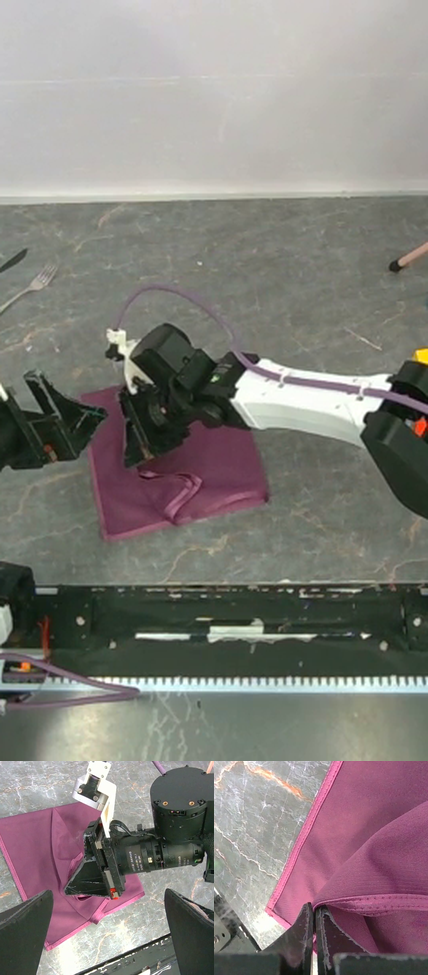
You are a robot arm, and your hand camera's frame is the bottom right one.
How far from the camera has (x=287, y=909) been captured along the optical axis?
0.238 m

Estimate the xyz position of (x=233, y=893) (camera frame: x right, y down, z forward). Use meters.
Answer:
(-0.100, 0.030, 0.279)

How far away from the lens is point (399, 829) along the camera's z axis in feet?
0.433

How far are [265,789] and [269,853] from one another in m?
0.056

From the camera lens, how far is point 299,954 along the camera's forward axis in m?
0.073

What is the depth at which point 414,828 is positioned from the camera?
13.0 centimetres

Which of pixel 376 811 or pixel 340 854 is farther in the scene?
pixel 340 854

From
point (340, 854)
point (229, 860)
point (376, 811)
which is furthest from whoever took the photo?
point (229, 860)

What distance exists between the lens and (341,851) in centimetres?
18.9

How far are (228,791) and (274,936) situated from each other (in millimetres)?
154

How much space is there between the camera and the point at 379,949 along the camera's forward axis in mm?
188

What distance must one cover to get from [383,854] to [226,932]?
0.765 feet

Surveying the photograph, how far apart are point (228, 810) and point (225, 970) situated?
0.789 feet

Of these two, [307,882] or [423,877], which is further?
[307,882]

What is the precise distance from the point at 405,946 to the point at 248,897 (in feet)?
0.552

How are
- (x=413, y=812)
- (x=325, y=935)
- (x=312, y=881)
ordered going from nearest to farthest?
1. (x=325, y=935)
2. (x=413, y=812)
3. (x=312, y=881)

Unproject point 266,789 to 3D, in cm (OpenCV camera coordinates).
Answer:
(-4.7, -6.7, 21.3)

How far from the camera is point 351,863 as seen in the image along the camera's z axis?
0.136m

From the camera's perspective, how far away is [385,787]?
0.524 feet

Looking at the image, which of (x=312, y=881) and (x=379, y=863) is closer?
(x=379, y=863)

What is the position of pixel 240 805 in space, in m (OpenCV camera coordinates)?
(-0.076, -0.059, 0.236)

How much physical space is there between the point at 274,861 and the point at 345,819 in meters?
0.084

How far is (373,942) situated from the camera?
7.32 inches
